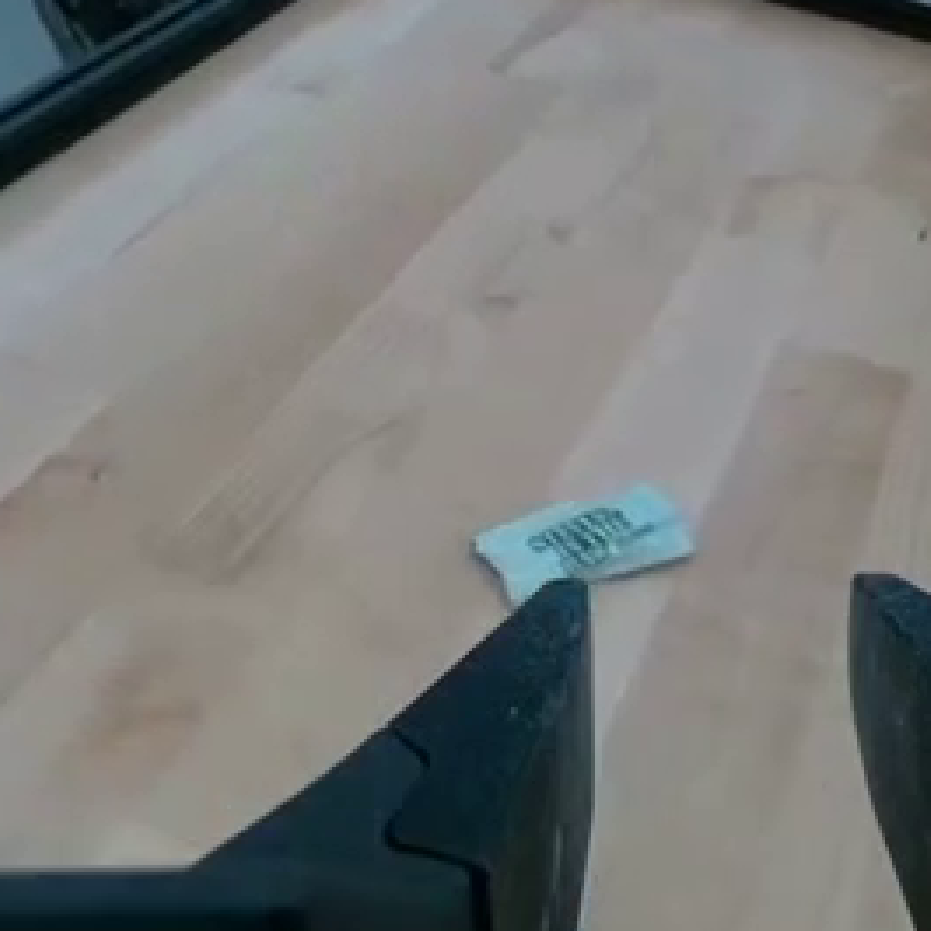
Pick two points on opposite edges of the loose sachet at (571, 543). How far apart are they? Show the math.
Actual size ~ 6.3 cm
Edge pixels: (488, 565), (685, 515)
Apparent size = sqrt((685 - 488)**2 + (565 - 515)**2) = 203 px
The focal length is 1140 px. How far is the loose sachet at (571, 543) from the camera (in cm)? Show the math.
Depth = focal length * actual size / apparent size = 1140 * 6.3 / 203 = 35.4 cm
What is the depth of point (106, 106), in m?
0.48
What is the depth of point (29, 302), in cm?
39.3
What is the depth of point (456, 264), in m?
0.43
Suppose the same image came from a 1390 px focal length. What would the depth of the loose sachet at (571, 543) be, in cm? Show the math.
Depth = focal length * actual size / apparent size = 1390 * 6.3 / 203 = 43.1 cm
